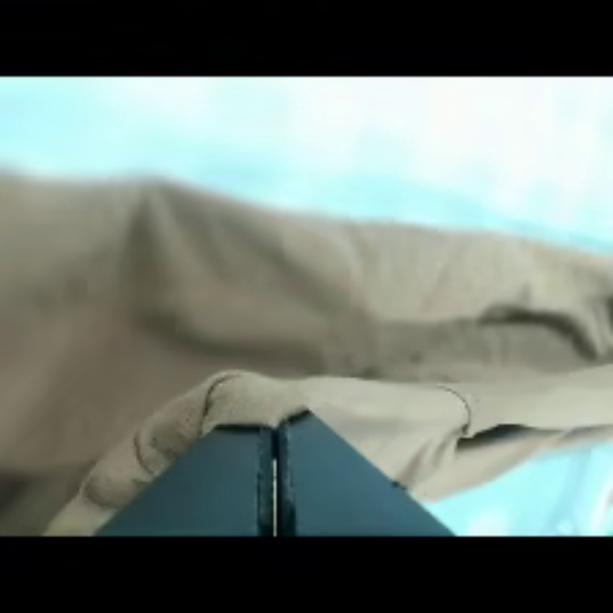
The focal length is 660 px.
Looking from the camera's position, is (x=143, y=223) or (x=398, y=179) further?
(x=398, y=179)

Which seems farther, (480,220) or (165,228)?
(480,220)

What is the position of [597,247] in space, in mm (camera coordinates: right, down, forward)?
(225, -50, 473)

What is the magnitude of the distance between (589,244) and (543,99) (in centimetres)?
13.9

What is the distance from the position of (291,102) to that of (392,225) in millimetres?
87

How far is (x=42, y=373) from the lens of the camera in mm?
211

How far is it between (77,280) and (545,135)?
0.29 metres

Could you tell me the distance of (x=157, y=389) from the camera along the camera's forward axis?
244 mm

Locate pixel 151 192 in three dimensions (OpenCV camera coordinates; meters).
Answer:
(-0.045, -0.042, 0.220)

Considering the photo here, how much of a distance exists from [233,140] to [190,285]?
2.15 inches

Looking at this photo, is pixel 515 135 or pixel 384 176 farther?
pixel 515 135

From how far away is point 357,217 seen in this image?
0.960ft

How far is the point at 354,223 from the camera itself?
0.959 ft

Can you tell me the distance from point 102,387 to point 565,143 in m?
0.31

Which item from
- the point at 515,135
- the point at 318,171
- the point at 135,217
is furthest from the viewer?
the point at 515,135

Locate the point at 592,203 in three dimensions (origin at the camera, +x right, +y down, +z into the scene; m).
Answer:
(0.208, -0.077, 0.446)

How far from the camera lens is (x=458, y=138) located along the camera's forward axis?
1.063ft

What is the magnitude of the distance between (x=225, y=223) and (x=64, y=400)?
85 mm

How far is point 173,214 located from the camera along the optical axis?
0.751 ft

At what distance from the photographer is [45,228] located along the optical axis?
0.20m

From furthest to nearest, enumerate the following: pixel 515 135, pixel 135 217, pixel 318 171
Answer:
pixel 515 135
pixel 318 171
pixel 135 217

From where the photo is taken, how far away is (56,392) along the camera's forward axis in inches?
8.51

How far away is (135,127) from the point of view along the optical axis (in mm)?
209
